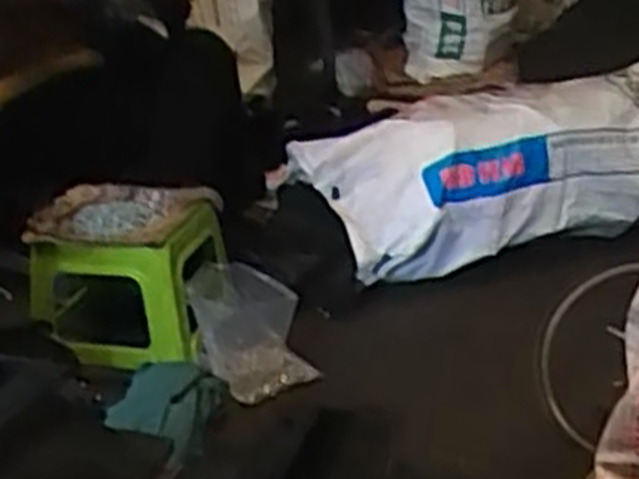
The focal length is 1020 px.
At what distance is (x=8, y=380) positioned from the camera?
0.77 metres

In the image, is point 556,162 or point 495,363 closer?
point 495,363

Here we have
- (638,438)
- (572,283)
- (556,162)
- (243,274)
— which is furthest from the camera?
(556,162)

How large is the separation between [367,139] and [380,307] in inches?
14.79

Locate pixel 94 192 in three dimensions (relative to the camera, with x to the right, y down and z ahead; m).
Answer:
(-0.412, -0.086, 1.900)

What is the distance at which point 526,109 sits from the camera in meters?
2.00

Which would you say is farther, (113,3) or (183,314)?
(113,3)

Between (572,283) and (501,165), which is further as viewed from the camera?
(501,165)

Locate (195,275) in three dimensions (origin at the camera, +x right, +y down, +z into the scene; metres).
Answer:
(-0.219, 0.065, 1.833)

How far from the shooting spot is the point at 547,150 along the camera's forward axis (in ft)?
6.59

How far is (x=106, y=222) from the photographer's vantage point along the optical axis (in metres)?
1.77

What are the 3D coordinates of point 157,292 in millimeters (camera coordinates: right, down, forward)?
(-264, 86, 1683)

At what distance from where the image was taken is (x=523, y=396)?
61.86 inches

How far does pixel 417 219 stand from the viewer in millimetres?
1951

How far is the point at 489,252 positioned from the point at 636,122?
0.42 m

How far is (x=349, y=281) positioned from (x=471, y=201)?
27.4 centimetres

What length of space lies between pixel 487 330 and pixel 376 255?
0.36 m

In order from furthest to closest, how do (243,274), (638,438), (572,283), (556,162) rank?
(556,162), (243,274), (572,283), (638,438)

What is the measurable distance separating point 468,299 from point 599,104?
58.8 centimetres

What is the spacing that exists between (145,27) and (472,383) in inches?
36.80

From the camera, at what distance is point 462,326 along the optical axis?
5.533 feet

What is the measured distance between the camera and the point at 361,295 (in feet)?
6.25

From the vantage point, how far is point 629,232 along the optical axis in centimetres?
197.8
